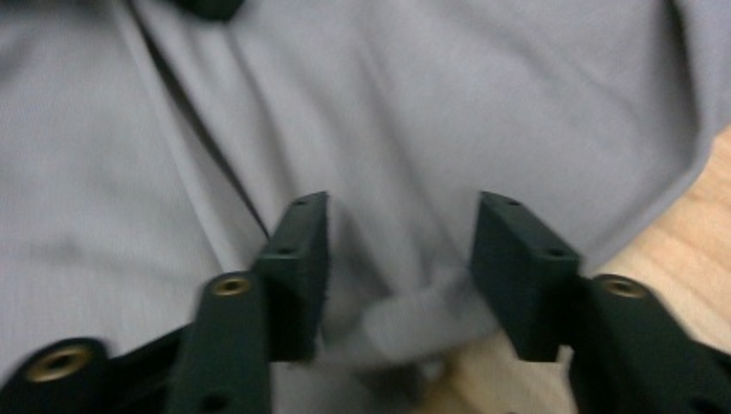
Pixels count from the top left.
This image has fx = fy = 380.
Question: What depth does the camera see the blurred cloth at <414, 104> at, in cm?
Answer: 12.0

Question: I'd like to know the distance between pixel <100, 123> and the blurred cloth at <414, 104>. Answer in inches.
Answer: 4.5

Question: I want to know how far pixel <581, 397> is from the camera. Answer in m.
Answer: 0.062

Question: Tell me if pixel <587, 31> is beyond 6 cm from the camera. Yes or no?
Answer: yes

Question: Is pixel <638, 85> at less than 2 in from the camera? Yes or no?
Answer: no

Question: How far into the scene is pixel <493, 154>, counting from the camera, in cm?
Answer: 10.9

